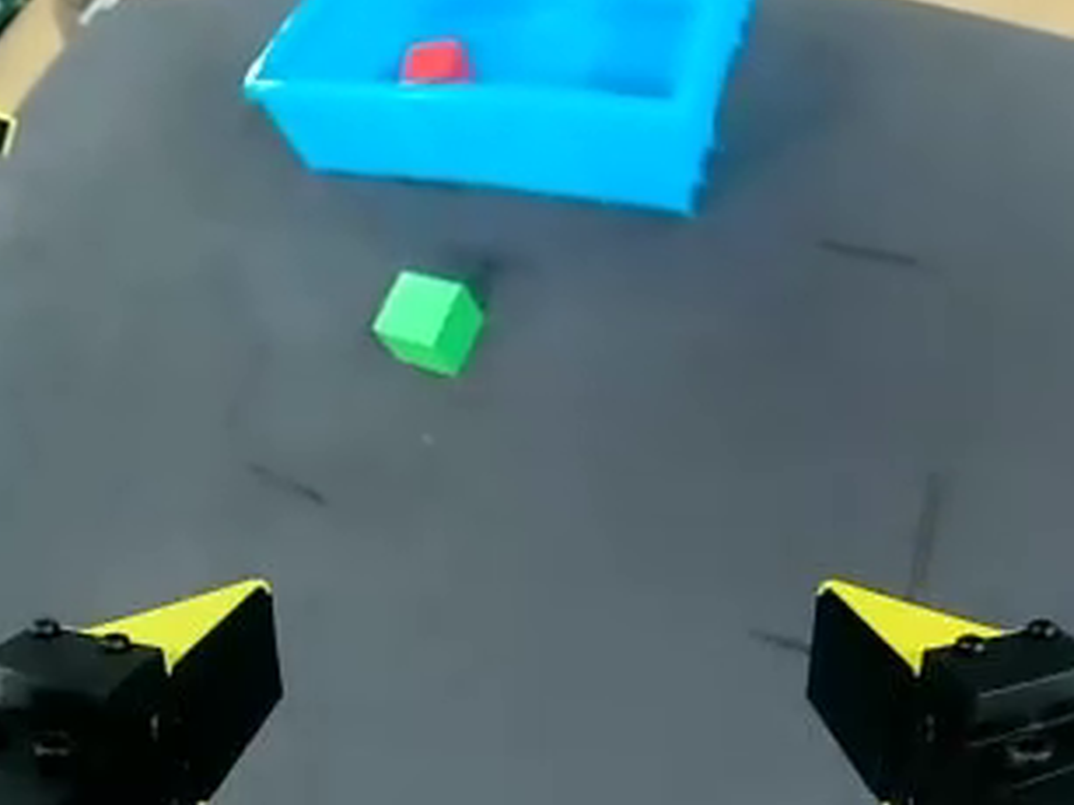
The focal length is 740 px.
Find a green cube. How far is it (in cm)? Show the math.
Position in the image: (435, 320)
Endpoints: (386, 299), (474, 343)
Apparent size = sqrt((474 - 386)^2 + (343 - 299)^2) = 98 px
Real size ≈ 4.1 cm
Depth = focal length * real size / apparent size = 740 * 4.1 / 98 = 31.0 cm
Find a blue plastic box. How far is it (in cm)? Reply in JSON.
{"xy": [596, 5], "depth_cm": 40.2}
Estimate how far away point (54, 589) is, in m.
0.31
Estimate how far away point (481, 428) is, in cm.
30.0
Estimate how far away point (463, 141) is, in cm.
32.5
